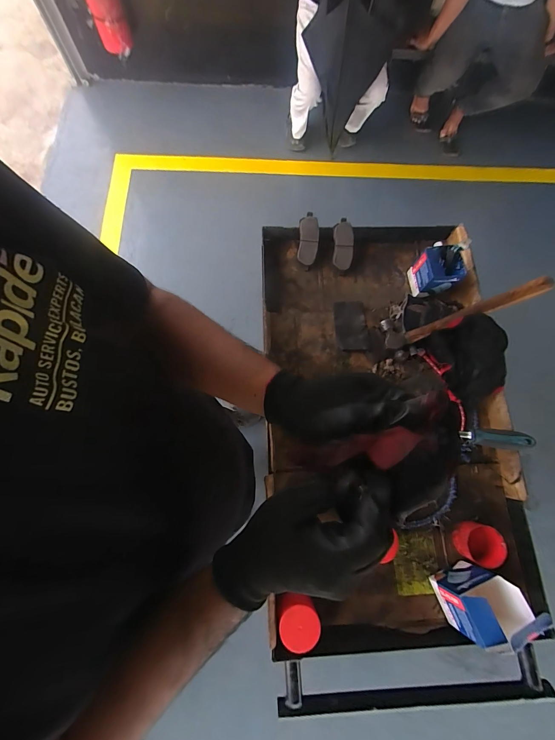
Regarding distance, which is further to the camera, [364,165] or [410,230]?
[364,165]

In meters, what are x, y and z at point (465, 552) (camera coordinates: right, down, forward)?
(0.340, 0.330, 0.547)

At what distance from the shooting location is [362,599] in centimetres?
54.1

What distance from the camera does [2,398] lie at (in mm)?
153

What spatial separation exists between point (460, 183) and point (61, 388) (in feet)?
9.27

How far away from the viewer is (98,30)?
182.4cm

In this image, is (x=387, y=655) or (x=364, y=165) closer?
(x=387, y=655)

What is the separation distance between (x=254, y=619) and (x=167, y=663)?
1.95 metres

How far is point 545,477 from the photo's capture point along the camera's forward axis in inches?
62.43

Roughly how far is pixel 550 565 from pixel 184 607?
6.276ft

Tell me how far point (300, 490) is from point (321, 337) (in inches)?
17.62

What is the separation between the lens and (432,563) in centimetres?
55.6

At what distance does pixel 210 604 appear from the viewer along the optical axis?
25.0 cm

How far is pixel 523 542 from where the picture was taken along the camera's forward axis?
565mm

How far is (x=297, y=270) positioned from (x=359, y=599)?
672mm

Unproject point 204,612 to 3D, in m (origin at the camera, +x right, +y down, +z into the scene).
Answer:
(-0.060, 0.201, 0.250)

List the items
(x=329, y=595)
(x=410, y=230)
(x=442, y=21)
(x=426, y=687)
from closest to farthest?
1. (x=329, y=595)
2. (x=426, y=687)
3. (x=410, y=230)
4. (x=442, y=21)

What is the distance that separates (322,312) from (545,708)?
85.28 inches

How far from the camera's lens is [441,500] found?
0.58m

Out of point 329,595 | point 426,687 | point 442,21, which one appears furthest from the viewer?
point 442,21

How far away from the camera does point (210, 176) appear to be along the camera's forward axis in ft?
6.41

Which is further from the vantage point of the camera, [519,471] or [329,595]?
[519,471]

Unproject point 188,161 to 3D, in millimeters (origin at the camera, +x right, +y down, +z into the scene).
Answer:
(-558, -1313, 1904)
